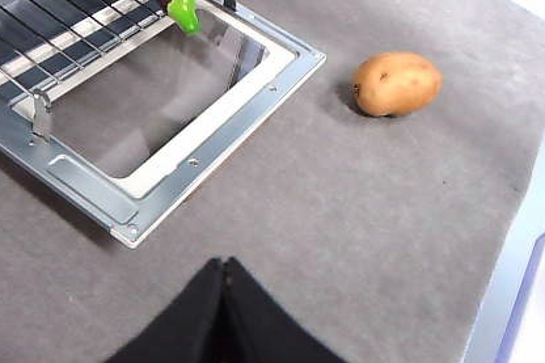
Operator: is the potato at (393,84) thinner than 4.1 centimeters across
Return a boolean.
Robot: False
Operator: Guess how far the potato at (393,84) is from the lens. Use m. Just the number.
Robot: 0.569
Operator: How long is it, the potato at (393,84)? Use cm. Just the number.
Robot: 8.7
